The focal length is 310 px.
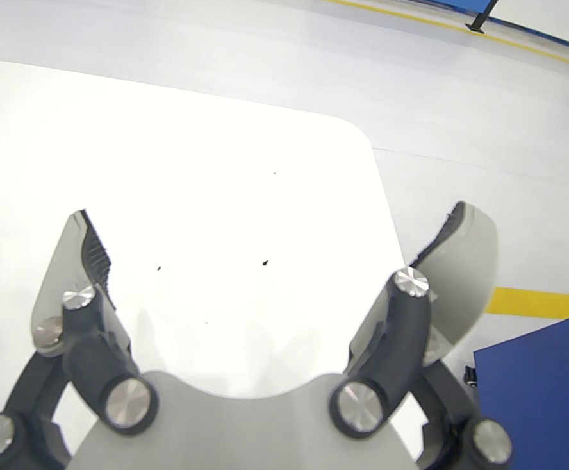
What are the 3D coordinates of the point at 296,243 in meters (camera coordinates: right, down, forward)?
(0.007, 0.009, 0.297)

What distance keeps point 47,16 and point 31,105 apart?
1826mm

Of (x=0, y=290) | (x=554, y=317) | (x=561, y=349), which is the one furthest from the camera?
(x=554, y=317)

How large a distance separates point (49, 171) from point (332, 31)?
2186 millimetres

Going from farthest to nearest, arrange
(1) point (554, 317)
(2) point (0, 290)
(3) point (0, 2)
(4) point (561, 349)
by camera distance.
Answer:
(3) point (0, 2) → (1) point (554, 317) → (4) point (561, 349) → (2) point (0, 290)

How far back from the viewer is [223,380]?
22.1 cm

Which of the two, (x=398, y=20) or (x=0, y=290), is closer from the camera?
(x=0, y=290)

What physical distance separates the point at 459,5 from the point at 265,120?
10.251 feet

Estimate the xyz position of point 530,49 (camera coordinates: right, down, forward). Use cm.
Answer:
(225.8, -166.7, 268.3)

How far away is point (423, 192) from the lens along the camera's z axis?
1.359 m

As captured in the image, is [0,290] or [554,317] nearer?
[0,290]

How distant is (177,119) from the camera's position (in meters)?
0.348

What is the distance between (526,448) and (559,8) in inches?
137.95

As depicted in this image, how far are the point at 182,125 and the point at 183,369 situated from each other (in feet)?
0.857

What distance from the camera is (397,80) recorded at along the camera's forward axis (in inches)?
70.53

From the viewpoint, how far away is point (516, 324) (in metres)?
1.152

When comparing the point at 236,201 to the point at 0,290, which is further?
the point at 236,201

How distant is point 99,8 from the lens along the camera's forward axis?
1531 millimetres

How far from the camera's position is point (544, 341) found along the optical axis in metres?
0.734

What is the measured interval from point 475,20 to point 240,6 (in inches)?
82.68

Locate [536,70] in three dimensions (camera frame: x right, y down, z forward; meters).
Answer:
(2.051, -1.313, 2.417)

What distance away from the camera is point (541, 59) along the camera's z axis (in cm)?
257.6

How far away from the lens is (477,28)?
2.584 metres
